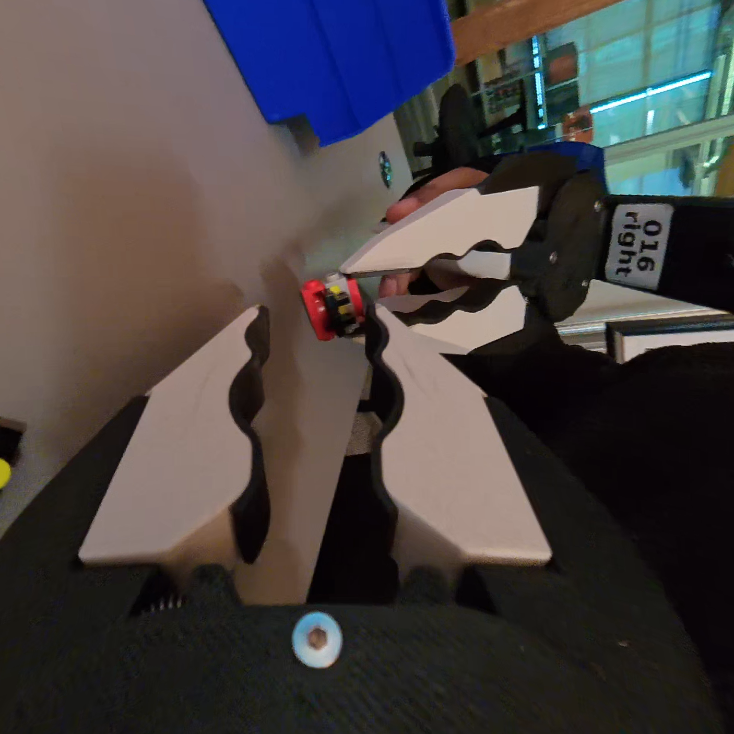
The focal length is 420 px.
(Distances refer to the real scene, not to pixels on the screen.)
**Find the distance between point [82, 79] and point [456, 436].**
0.16 m

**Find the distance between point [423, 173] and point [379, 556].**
2.20 m

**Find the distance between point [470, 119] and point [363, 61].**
2.19 m

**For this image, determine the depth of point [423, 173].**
2.16 m

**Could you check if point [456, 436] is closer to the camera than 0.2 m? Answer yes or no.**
yes

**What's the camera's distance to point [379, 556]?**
0.28 m

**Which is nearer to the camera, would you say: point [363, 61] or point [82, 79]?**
point [82, 79]

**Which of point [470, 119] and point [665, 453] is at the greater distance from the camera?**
point [470, 119]

